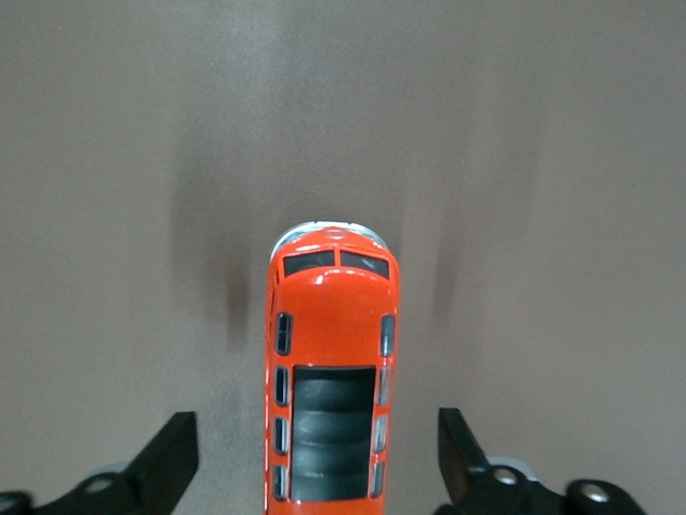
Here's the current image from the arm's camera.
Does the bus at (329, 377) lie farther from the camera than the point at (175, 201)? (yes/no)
No.
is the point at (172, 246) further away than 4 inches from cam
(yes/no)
Yes.
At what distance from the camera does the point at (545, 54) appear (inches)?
About 6.8 inches.
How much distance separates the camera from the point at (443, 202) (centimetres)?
About 18.0 centimetres.
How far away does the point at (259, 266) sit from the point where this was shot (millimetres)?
About 176 millimetres.
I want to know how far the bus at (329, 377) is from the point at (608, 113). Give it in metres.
About 0.165 metres.
